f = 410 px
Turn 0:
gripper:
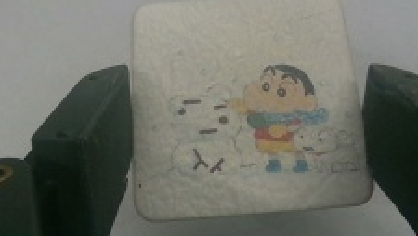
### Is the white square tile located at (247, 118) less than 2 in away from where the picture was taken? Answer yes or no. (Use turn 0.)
No

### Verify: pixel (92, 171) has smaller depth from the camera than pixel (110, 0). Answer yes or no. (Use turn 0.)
Yes

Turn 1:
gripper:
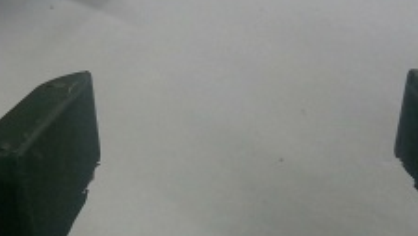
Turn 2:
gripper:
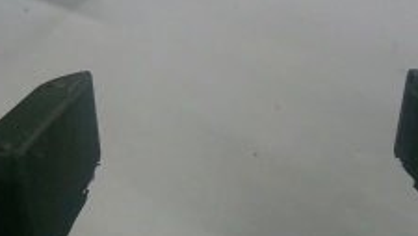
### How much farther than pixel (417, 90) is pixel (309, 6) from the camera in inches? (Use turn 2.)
4.3 in

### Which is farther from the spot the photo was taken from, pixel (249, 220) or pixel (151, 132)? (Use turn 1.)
Pixel (151, 132)

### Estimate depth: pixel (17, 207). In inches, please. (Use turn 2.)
2.7 in

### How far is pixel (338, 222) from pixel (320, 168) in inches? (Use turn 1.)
0.8 in

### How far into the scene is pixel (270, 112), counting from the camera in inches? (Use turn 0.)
3.5 in

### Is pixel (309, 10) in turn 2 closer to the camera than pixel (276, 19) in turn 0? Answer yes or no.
No

